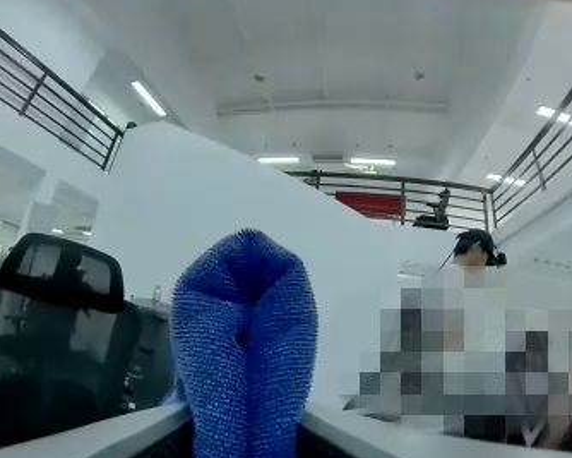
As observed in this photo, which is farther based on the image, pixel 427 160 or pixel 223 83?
pixel 427 160

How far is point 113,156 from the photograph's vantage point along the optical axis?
361.6 centimetres

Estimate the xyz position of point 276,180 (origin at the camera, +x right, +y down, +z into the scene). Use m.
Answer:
(-0.095, -0.520, 2.821)

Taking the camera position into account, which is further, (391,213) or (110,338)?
(391,213)

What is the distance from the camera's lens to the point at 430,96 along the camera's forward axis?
16.006 ft

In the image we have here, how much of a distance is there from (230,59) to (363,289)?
4.98 meters

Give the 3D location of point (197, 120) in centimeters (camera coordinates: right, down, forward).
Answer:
(-199.2, -262.4, 580.0)

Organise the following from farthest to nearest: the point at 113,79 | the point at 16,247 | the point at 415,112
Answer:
the point at 415,112
the point at 113,79
the point at 16,247

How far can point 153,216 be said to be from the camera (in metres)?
2.94

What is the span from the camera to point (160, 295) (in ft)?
6.44

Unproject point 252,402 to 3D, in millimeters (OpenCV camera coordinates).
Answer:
(-9, 54, 69)

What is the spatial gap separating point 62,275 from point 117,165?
374.7 centimetres

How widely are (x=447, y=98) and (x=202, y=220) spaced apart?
209.08 inches

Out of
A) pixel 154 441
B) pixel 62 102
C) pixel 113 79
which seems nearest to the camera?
pixel 154 441

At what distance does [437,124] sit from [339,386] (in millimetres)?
5787

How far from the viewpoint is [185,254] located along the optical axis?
2.66 m

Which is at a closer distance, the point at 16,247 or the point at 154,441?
the point at 154,441

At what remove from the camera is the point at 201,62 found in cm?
484.5

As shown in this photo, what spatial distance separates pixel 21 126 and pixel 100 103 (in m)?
1.97

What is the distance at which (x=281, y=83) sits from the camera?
5.25m

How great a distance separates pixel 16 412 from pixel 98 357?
0.28 meters

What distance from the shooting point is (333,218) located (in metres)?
2.57

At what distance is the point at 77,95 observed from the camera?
9.642 feet
